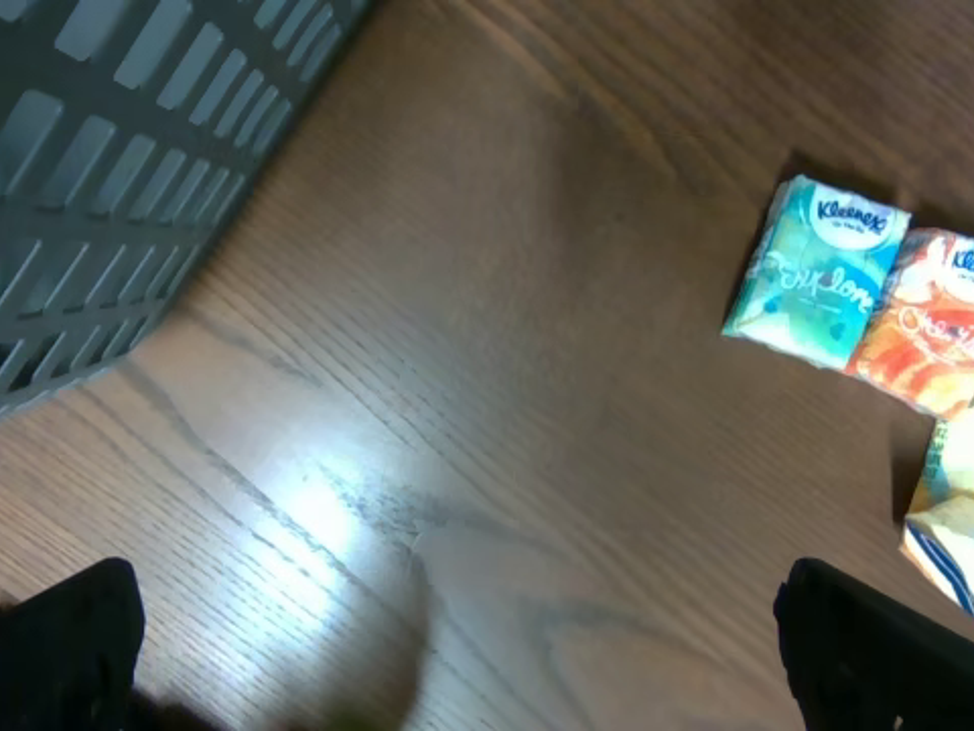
Can you tell which is nearer the fingertips, the grey basket near <39, 135> or the teal packet near <835, 234>? Answer in a sentence.
Out of the grey basket near <39, 135> and the teal packet near <835, 234>, the TCP is closer to the grey basket.

